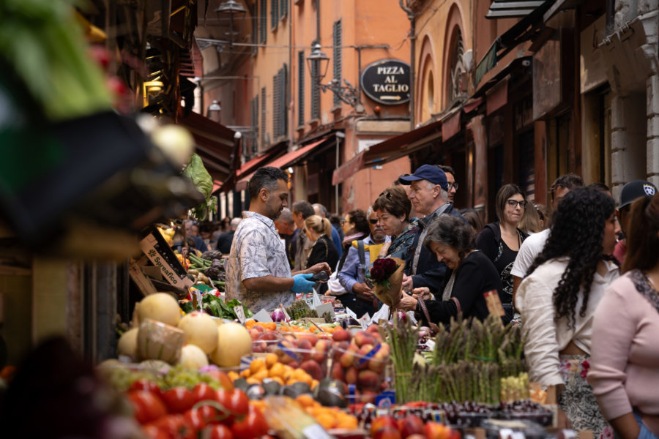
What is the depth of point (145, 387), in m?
2.875
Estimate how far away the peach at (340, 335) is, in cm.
425.0
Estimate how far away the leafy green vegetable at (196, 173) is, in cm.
724.6
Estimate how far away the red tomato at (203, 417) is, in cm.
278.5
